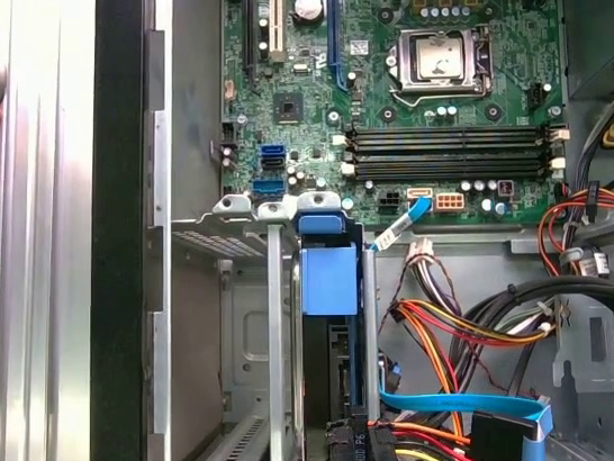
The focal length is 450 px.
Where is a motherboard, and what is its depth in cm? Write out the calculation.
Location: (388, 104)
Edge pixels: (224, 114), (562, 114)
Apparent span = 562 - 224 = 338 px
True span: about 24.7 cm
Depth = focal length * true span / apparent span = 450 * 24.7 / 338 = 32.9 cm
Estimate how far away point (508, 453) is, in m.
0.119
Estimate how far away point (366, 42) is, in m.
0.328
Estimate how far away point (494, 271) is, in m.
0.327
